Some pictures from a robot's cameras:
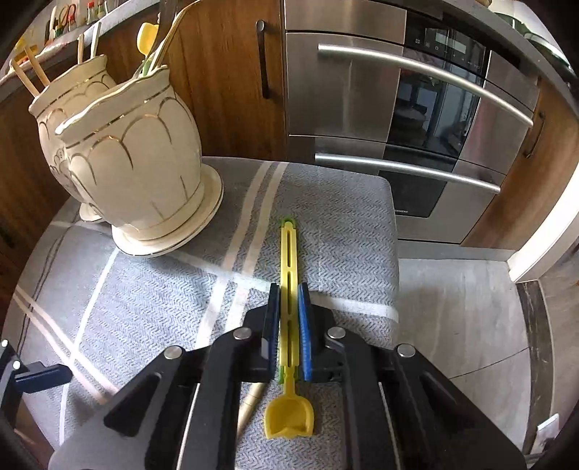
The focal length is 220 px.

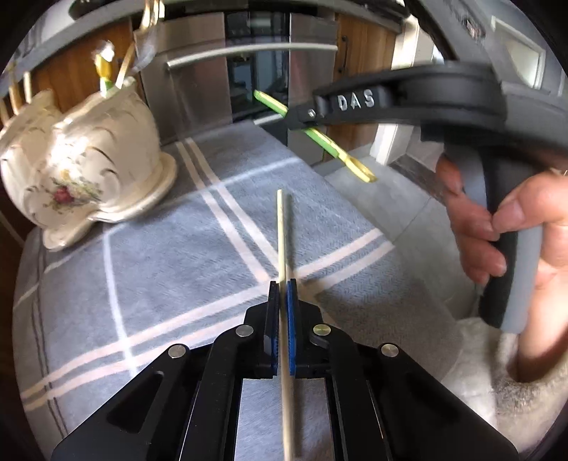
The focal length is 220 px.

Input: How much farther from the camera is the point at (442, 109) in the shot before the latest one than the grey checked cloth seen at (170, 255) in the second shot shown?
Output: 15.0cm.
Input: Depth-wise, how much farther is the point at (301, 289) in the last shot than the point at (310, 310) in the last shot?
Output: Approximately 4.3cm.
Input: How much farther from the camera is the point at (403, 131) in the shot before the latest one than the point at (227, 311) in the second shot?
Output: 23.6cm.
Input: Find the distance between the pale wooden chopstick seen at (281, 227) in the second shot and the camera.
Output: Approximately 16.3cm.
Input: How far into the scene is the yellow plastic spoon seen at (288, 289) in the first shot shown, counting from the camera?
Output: Approximately 12.6cm.
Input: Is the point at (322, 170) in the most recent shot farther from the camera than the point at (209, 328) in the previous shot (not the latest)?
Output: Yes.
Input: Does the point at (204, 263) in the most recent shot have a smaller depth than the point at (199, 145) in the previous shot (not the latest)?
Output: No.
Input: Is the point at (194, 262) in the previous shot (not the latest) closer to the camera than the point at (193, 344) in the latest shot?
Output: No.
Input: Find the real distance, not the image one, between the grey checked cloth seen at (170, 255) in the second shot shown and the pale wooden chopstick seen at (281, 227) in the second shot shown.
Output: Approximately 8.8cm.
